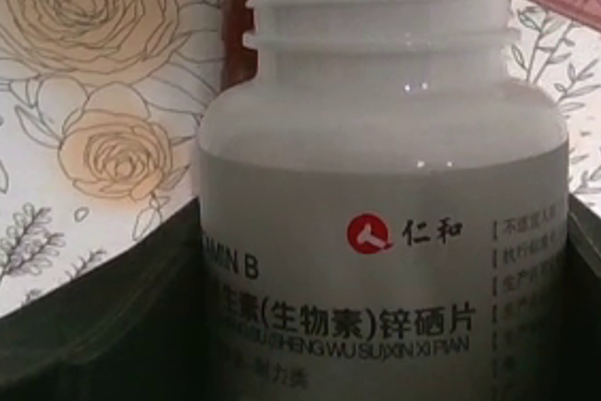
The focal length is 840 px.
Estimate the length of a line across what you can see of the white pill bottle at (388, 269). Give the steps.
Physical size ~ 4.6 cm
Endpoints: (207, 269), (563, 269)
Size in pixels = 563 - 207 = 356 px
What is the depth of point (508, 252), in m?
0.099
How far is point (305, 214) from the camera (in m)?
0.094
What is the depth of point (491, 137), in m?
0.097
